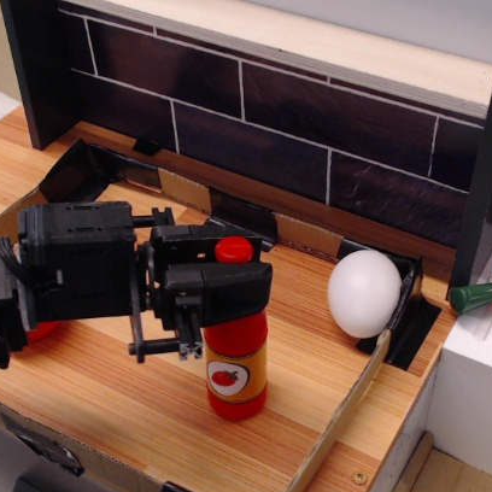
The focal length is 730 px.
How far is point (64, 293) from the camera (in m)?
0.316
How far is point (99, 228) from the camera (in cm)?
30.7
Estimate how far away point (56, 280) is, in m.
0.310
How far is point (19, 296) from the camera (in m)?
0.311
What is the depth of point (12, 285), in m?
0.313
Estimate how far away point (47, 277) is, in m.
0.308
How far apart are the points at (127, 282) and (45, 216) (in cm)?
4.4
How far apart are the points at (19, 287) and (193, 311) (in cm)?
7.3
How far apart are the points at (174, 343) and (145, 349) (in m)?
0.012
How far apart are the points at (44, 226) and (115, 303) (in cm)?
4.6
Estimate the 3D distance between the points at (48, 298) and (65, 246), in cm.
2.8
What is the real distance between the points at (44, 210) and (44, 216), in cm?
0.5
